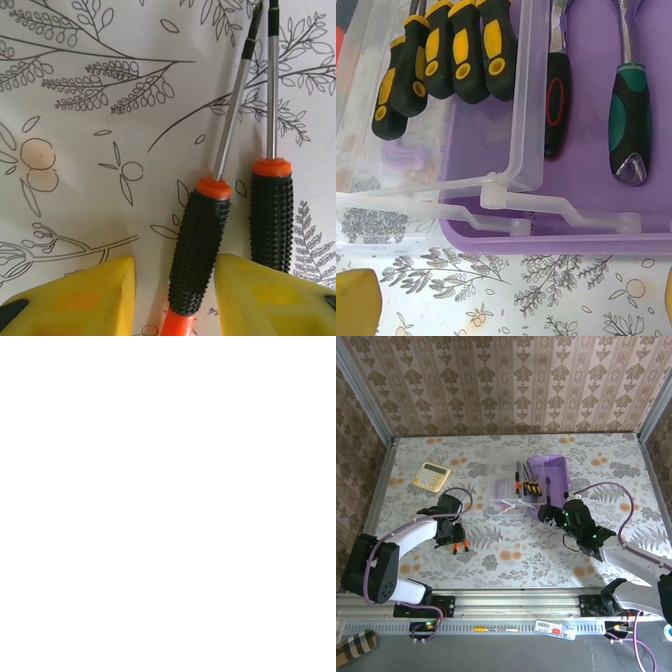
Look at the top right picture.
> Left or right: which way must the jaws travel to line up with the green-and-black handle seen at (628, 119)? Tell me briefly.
right
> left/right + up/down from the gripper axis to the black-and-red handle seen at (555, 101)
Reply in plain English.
0.022 meters right and 0.004 meters up to line up with the black-and-red handle seen at (555, 101).
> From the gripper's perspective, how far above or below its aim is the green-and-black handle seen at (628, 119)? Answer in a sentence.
That's 0.004 meters up, gripper frame.
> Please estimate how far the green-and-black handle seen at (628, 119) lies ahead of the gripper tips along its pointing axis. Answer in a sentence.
It's 0.108 meters.
